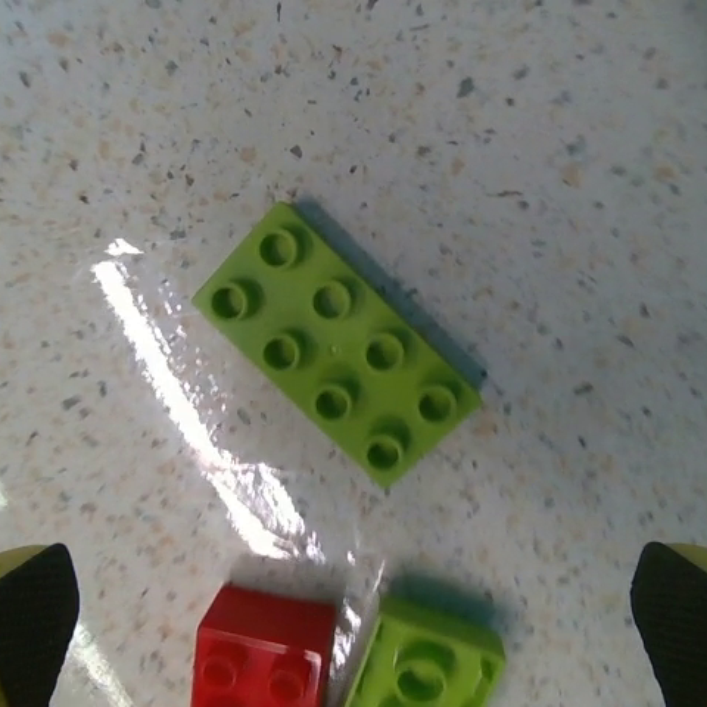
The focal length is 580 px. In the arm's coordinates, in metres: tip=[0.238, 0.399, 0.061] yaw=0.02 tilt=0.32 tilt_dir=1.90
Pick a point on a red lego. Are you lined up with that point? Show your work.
Red lego: pixel (262, 644)
Spot straight below the gripper: (370, 484)
Gap right in the image ~ -0.026 m
Gap up in the image ~ -0.039 m
Image right, in the arm's axes = (cos(yaw), sin(yaw)) = (cos(0.02), sin(0.02)) = (1.000, 0.020)
Image up, in the arm's axes = (-sin(yaw), cos(yaw)) = (-0.020, 1.000)
Move = gap right * image right + gap up * image up = -0.026 * (1.000, 0.020) + (-0.039) * (-0.020, 1.000) = (-0.025, -0.040) m
New position = tip + move = (0.238, 0.399) + (-0.025, -0.040) = (0.213, 0.359) m
Distance to move = sqrt((-0.025)**2 + (-0.040)**2) = 0.047 m
Lined up (within 0.02 m)? 0.047 >= 0.02, so no
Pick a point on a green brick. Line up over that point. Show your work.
Green brick: pixel (282, 298)
Spot straight below the gripper: (370, 484)
Gap right in the image ~ -0.019 m
Gap up in the image ~ 0.042 m
Image right, in the arm's axes = (cos(yaw), sin(yaw)) = (cos(0.02), sin(0.02)) = (1.000, 0.020)
Image up, in the arm's axes = (-sin(yaw), cos(yaw)) = (-0.020, 1.000)
Move = gap right * image right + gap up * image up = -0.019 * (1.000, 0.020) + 0.042 * (-0.020, 1.000) = (-0.020, 0.042) m
New position = tip + move = (0.238, 0.399) + (-0.020, 0.042) = (0.218, 0.441) m
Distance to move = sqrt((-0.020)**2 + 0.042**2) = 0.047 m
Already lined up (within 0.02 m)? 0.047 >= 0.02, so no
